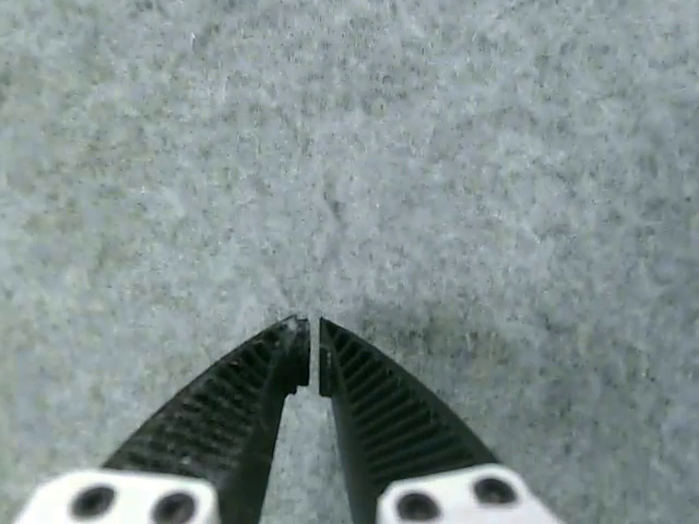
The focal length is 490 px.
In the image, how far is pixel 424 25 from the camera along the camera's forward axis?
159 millimetres

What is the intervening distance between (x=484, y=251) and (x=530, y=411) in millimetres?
47

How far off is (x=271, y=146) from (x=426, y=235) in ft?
0.181

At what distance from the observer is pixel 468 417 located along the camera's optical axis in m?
0.140

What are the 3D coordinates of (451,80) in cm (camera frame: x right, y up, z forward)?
(3.4, 5.5, 15.6)

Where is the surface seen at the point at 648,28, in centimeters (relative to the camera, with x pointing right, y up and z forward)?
(9.6, 7.1, 15.6)

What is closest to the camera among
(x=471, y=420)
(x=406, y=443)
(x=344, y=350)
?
(x=406, y=443)

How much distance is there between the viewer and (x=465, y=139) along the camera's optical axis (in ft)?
0.500

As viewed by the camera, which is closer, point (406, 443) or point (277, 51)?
point (406, 443)

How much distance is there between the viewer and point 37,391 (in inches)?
5.74

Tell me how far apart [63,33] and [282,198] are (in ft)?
0.303

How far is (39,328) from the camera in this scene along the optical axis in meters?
0.149

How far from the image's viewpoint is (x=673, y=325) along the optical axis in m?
0.142

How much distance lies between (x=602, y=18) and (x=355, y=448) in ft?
0.497

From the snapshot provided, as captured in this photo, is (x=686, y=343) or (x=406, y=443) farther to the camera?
(x=686, y=343)

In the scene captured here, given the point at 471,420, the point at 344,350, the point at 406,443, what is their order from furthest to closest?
the point at 471,420 > the point at 344,350 > the point at 406,443

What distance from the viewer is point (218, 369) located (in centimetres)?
10.8

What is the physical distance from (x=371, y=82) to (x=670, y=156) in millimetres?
93

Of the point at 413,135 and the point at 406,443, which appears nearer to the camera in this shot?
the point at 406,443

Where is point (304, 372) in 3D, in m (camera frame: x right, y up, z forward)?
(-0.010, -0.030, 0.125)

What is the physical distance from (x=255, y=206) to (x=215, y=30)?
6.1cm

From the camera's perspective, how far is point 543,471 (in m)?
0.138

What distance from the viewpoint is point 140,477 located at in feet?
0.254
